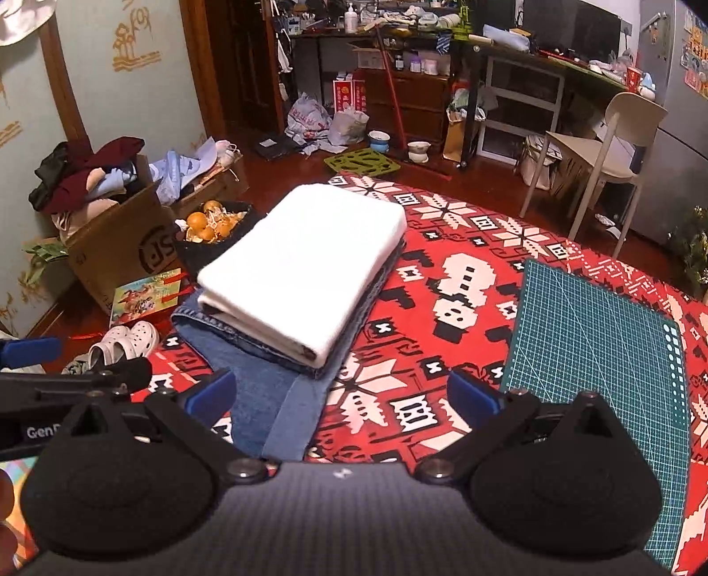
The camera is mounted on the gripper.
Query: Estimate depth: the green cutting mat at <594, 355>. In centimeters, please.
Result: About 30.4 centimeters.
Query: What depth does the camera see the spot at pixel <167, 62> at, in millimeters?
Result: 1096 millimeters or so.
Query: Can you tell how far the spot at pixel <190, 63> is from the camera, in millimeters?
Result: Somewhere near 1208 millimeters.
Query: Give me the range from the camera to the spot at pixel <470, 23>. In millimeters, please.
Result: Roughly 1198 millimeters.
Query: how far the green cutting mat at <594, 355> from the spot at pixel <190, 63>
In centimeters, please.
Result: They're about 185.7 centimeters apart.
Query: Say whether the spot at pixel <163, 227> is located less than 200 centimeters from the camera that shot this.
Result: yes
